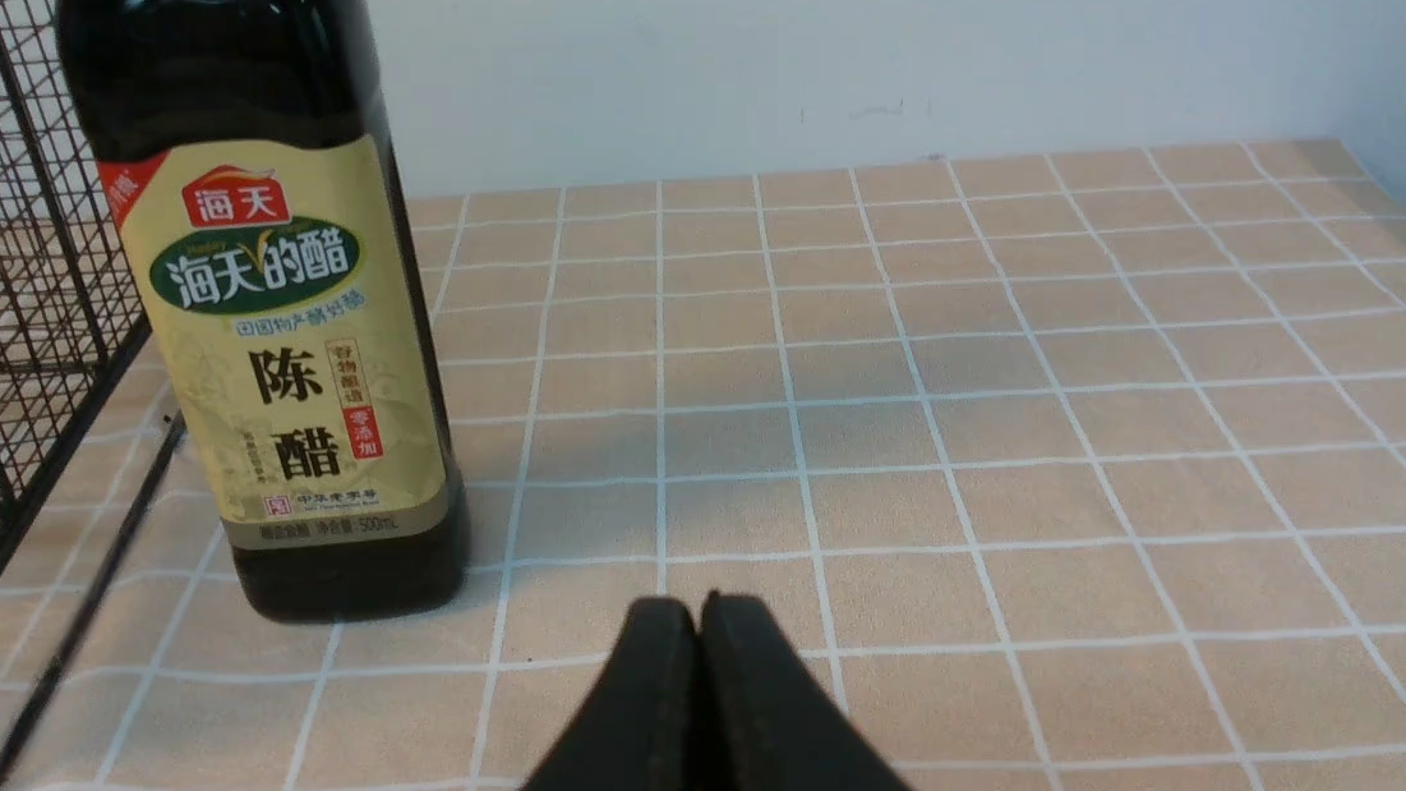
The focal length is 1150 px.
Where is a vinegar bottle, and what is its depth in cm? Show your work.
Position in the image: (211, 14)
Edge pixels: (137, 279), (408, 224)
Size in the image = sqrt((408 - 137)**2 + (279 - 224)**2) = 277 px
Real size ~ 6.4 cm
Depth = focal length * real size / size in the image = 1150 * 6.4 / 277 = 26.6 cm
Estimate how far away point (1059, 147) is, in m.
0.583
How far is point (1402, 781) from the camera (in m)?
0.277
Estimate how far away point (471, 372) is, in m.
0.451
